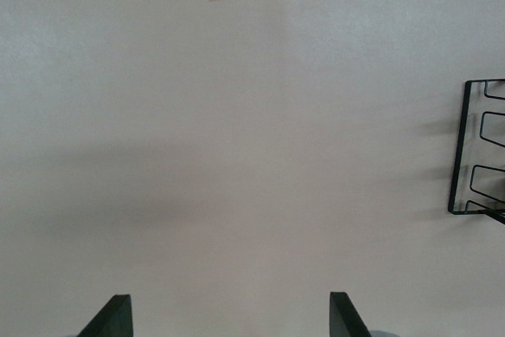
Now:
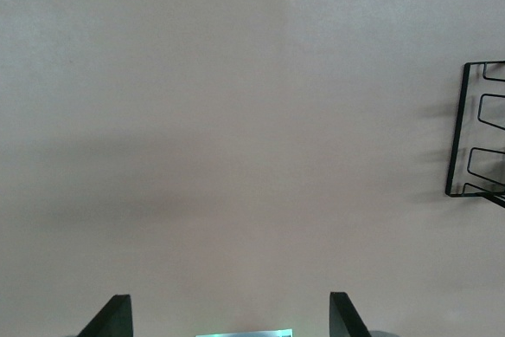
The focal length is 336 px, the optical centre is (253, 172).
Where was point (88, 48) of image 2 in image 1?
[88, 67]
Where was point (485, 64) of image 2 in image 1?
[486, 82]
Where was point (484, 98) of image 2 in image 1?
[486, 116]
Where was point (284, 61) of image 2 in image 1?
[285, 80]
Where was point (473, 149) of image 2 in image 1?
[475, 166]
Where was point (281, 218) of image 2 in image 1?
[282, 236]
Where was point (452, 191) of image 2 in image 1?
[455, 209]
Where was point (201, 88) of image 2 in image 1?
[202, 106]
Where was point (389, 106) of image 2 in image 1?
[390, 123]
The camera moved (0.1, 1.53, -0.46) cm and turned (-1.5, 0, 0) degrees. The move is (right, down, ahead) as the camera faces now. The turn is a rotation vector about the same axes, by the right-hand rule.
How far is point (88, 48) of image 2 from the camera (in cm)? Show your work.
In image 1: (88, 67)
Lens distortion: small
Corrected for the turn = (88, 67) rotated by (1.5, 0, 0) degrees = (87, 57)
Shift in y = 57 - 48 = 9 px, too small to triangulate
Depth ≈ 49.7 cm
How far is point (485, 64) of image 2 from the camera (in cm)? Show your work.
In image 1: (486, 82)
Lens distortion: small
Corrected for the turn = (486, 82) rotated by (1.5, 0, 0) degrees = (488, 73)
Shift in y = 73 - 64 = 9 px, too small to triangulate
Depth ≈ 52.7 cm
